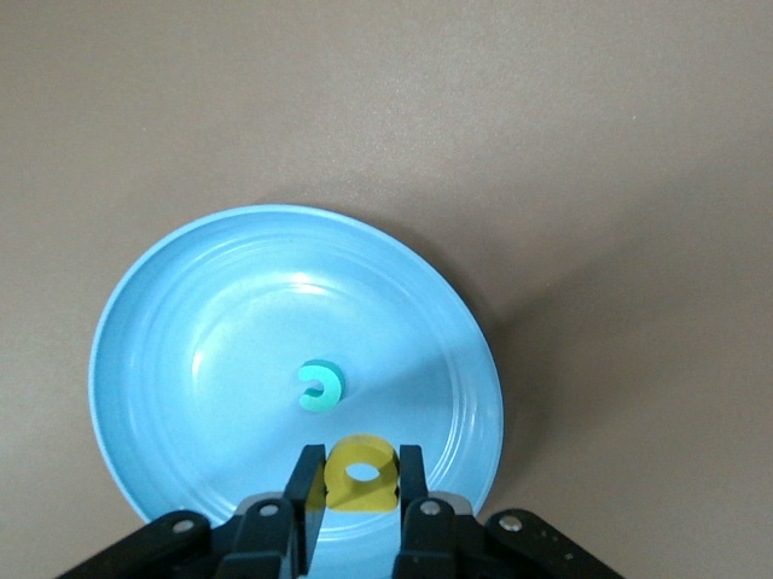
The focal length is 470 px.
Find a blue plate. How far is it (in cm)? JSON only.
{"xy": [254, 292], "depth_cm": 22.3}
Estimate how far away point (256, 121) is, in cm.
21.2
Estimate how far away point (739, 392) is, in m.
0.215
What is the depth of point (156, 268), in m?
0.216
